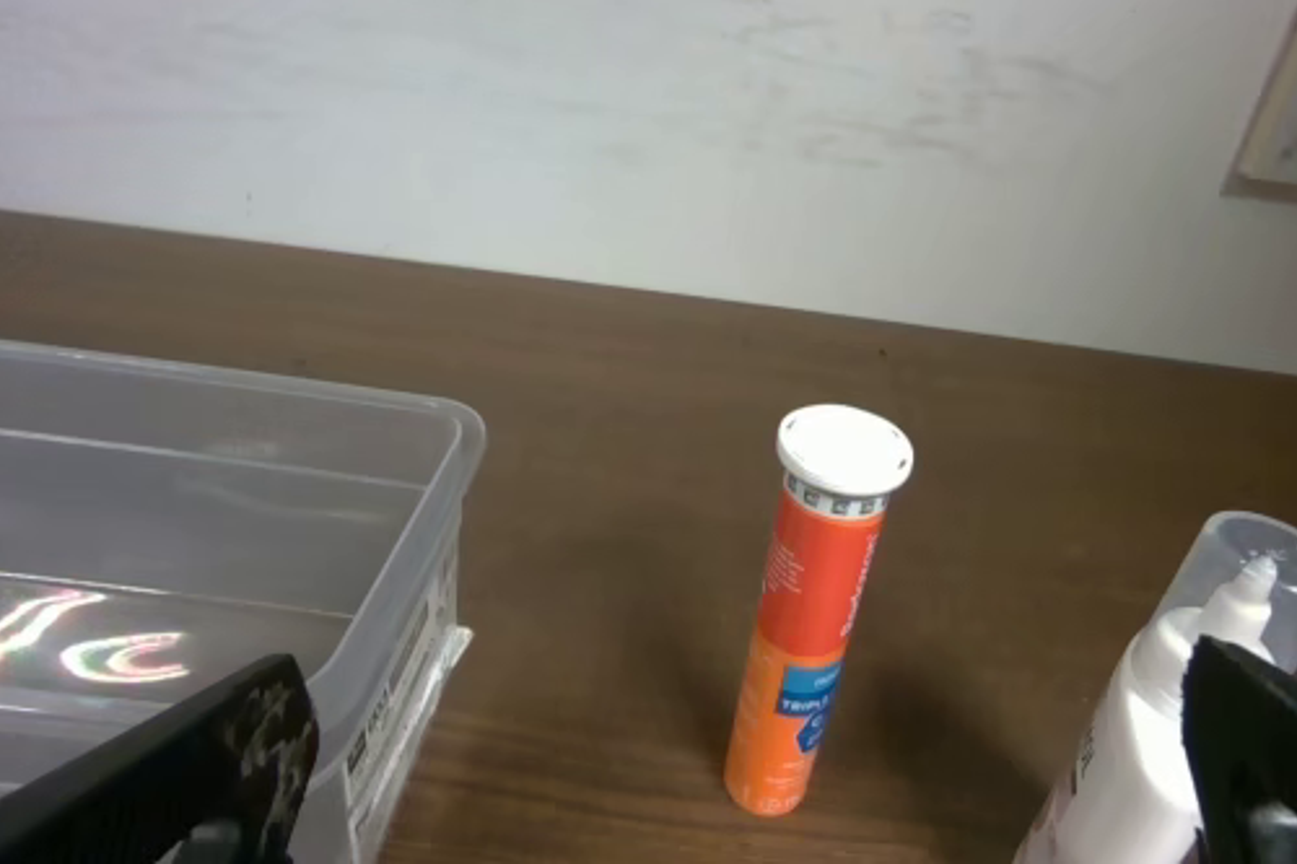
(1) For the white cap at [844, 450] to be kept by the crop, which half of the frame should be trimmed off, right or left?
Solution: Left
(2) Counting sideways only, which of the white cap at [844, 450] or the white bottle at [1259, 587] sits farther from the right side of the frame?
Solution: The white cap
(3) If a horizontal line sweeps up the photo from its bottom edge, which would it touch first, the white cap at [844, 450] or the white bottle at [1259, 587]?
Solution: The white bottle
